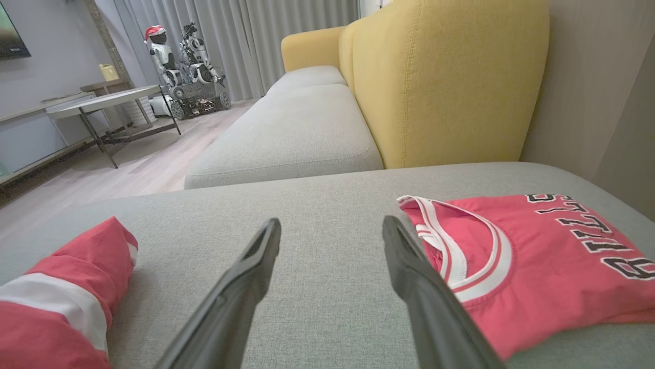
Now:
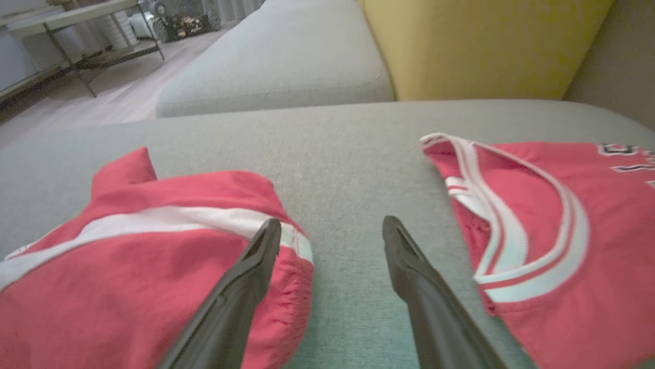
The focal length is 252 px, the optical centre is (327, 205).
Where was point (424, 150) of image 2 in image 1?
[400, 207]
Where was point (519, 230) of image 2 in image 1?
[461, 256]
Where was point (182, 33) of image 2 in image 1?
[196, 111]
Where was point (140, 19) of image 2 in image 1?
[160, 101]
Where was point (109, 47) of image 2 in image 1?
[130, 124]
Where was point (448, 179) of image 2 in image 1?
[417, 226]
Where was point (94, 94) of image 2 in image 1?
[116, 165]
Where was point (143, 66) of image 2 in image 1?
[161, 140]
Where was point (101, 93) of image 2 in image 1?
[122, 164]
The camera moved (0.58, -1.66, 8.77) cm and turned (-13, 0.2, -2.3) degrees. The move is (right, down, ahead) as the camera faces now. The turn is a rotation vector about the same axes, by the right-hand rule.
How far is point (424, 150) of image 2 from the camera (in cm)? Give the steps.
Same point in image 1: (400, 207)
Lens distortion: small
Without the rotation = (400, 207) rotated by (13, -0.2, 2.3) degrees = (402, 152)
Parallax in x = 402 − 424 = -22 px
Pixels from centre = 402 − 327 = 75 px
Depth = (focal length × move right − pixels from centre × move ahead) ÷ parallax = (252 × 0.58 − 75 × 8.77) ÷ (-22) = (146.16 − 657.75) ÷ (-22) = -511.59 ÷ (-22) = 23.3 cm
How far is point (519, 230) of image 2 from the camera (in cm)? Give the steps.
Same point in image 1: (461, 256)
Lens distortion: small
Without the rotation = (461, 256) rotated by (13, -0.2, 2.3) degrees = (456, 203)
Parallax in x = 456 − 519 = -63 px
Pixels from centre = 456 − 327 = 129 px
Depth = (focal length × move right − pixels from centre × move ahead) ÷ parallax = (252 × 0.58 − 129 × 8.77) ÷ (-63) = (146.16 − 1131.33) ÷ (-63) = -985.17 ÷ (-63) = 15.6 cm
